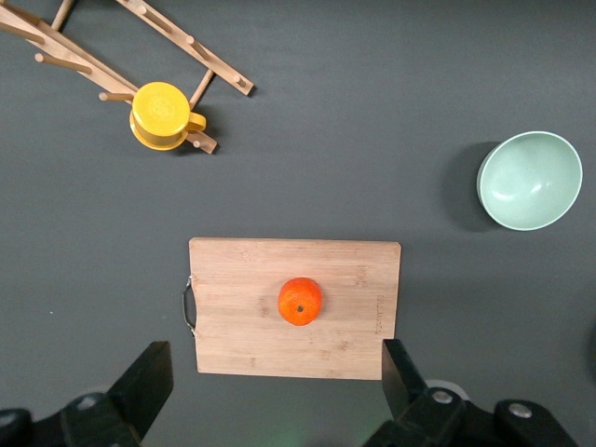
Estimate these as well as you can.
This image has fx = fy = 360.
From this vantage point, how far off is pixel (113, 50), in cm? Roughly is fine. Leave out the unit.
52

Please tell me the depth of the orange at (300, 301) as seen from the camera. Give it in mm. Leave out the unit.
523

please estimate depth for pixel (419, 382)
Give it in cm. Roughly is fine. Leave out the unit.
12

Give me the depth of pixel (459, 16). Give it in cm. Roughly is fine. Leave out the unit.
49

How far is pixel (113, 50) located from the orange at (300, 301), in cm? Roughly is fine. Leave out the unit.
46

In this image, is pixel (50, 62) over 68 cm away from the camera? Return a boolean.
false

